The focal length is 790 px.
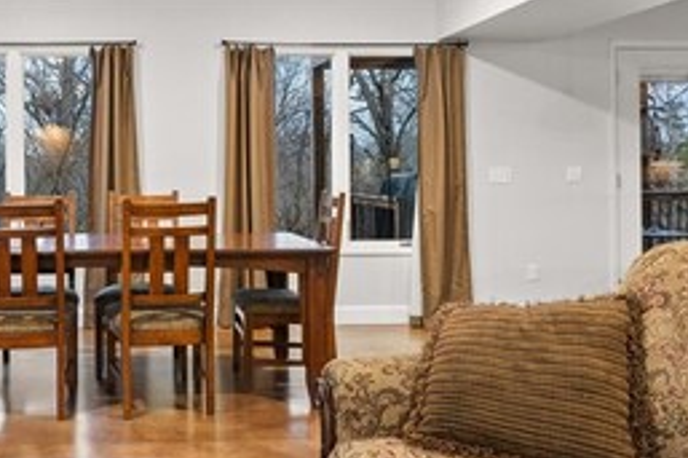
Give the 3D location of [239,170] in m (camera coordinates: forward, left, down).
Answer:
(5.65, 0.77, -0.43)

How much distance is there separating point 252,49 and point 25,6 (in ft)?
5.51

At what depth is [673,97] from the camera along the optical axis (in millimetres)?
6678

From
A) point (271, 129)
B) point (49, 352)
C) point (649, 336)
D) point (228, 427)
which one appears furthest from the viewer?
point (271, 129)

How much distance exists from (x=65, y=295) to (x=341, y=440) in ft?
6.45

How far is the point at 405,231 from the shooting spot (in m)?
6.29

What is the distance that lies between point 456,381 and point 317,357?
6.81 feet

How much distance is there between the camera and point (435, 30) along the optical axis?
609cm

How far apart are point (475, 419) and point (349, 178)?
4292mm

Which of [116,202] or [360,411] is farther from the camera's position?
[116,202]

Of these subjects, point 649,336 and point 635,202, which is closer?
point 649,336

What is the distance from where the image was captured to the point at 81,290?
555 cm

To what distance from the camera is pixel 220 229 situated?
568 cm

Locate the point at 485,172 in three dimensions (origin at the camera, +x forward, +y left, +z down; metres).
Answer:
(6.33, -0.99, -0.44)

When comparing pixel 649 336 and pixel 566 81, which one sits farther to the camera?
pixel 566 81

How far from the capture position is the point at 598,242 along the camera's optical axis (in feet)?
21.6

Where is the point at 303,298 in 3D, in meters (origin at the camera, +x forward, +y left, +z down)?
(3.99, 0.22, 0.34)

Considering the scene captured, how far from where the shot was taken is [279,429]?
362 centimetres

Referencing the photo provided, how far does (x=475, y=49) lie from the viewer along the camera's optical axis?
6.23 m

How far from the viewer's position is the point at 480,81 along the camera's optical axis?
20.5ft

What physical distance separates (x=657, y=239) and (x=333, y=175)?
2.48 m

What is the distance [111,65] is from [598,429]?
4407 millimetres

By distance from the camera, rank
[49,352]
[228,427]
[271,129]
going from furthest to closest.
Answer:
[271,129]
[49,352]
[228,427]
